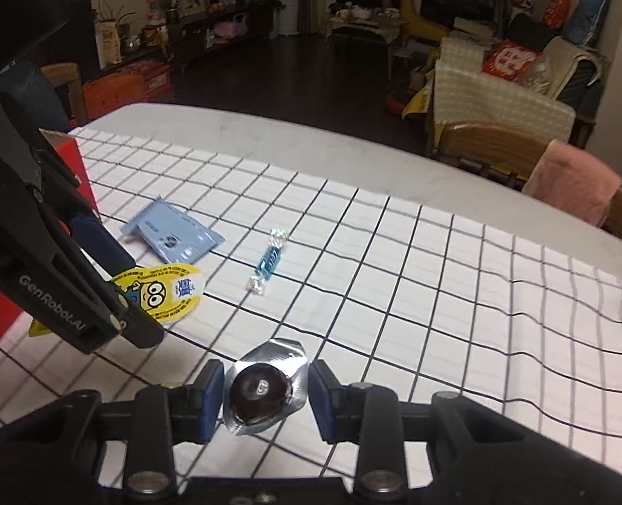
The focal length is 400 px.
- Please compare the spot at 203,405 and the spot at 164,98 and say which is nearer to the camera. Answer in JSON.
- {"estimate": "spot at 203,405"}
- Please compare the spot at 163,97 and the spot at 43,478 and say which is nearer to the camera. Answer in JSON.
- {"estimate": "spot at 43,478"}
- Please compare the spot at 494,3 and the spot at 569,73 and say which is nearer to the camera. Answer in JSON.
- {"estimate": "spot at 569,73"}
- Could you estimate how far the spot at 162,99 is from the camera, in metres? Answer in JSON.
- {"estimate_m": 2.30}
- What is the distance between the spot at 43,478 and the spot at 569,73, measured point to point, in metres? Answer in JSON.
- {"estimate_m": 2.08}
- What is the true 3D distance from the spot at 163,97 to the spot at 162,99, in metres? Answer in JSON.
- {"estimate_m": 0.02}
- Estimate the distance that separates the spot at 203,405 and the spot at 494,3. In metres, please. Answer in JSON.
- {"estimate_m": 4.94}
